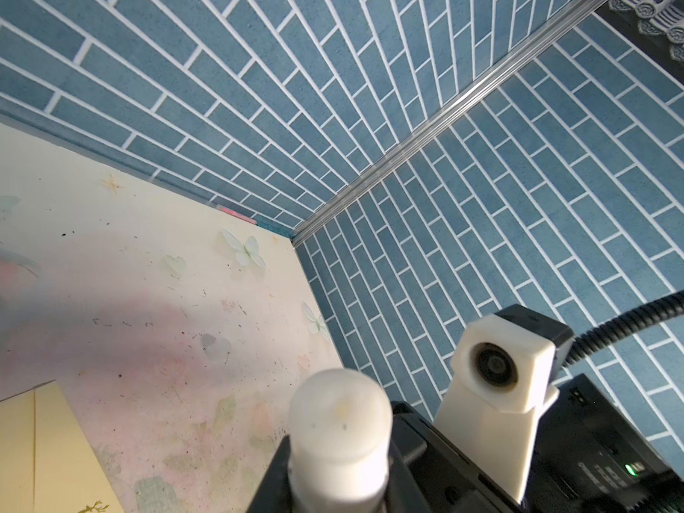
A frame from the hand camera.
[request] Distance from camera: which is greater, pixel (249, 163) or pixel (304, 69)?
[reply] pixel (249, 163)
[request] How far from the camera would you say pixel (361, 69) is in cm?
[reply] approximately 54.8cm
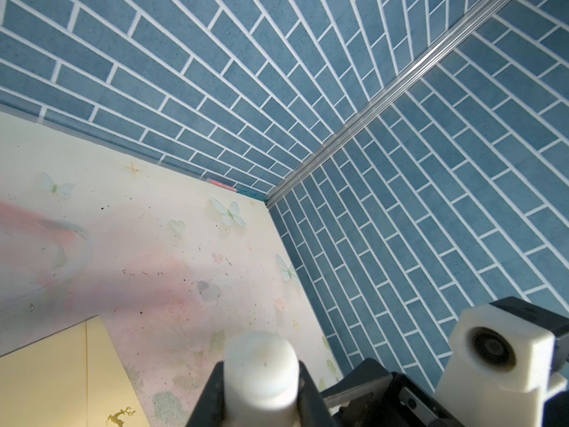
[request] Distance from camera: which is greater, pixel (453, 93) or pixel (89, 391)?
[reply] pixel (453, 93)
[request] How far from the camera would you say pixel (165, 357) is in cm?
[reply] approximately 30.3cm
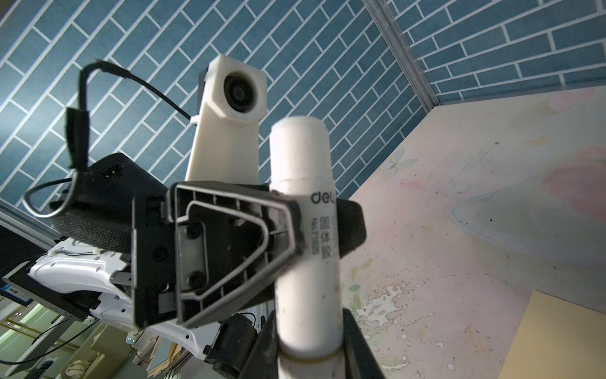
[request] Distance from camera: which is greater, pixel (542, 250) or pixel (140, 132)?
[reply] pixel (140, 132)
[request] How far from the camera would you say pixel (62, 206) is in cm?
[reply] approximately 14.6cm
